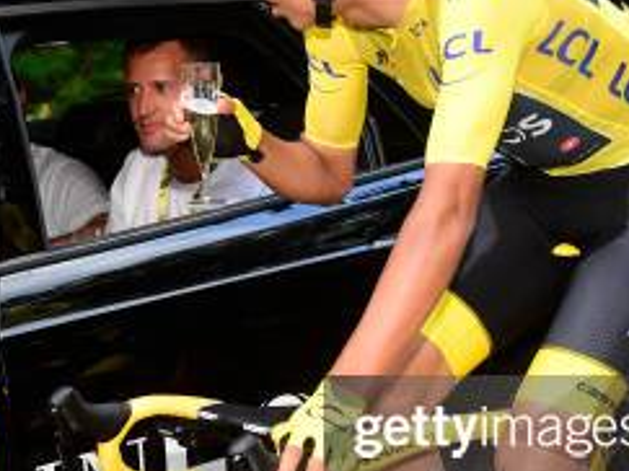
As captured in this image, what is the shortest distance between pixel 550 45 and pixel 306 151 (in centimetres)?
53

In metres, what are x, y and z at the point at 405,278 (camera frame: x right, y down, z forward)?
(0.14, 0.07, 2.99)

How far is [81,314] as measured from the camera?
3530 mm

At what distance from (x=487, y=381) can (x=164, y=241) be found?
782mm

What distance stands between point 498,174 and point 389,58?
2.13ft

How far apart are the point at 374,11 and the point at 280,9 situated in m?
0.16

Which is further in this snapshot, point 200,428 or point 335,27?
point 335,27

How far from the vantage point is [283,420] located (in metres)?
2.97

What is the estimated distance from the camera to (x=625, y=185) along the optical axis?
3643mm

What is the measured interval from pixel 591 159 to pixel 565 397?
0.47m

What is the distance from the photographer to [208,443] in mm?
3060

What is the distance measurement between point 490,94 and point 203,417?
686mm

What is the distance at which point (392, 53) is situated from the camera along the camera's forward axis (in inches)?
137

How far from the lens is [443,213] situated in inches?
119

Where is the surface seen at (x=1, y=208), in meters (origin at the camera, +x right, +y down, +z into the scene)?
(-0.58, -0.05, 3.54)

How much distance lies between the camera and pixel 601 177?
3658 mm

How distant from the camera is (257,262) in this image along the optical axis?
382cm

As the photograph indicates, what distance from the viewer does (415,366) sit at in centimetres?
355

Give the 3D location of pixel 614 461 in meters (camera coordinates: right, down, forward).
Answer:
(0.60, 0.45, 3.90)
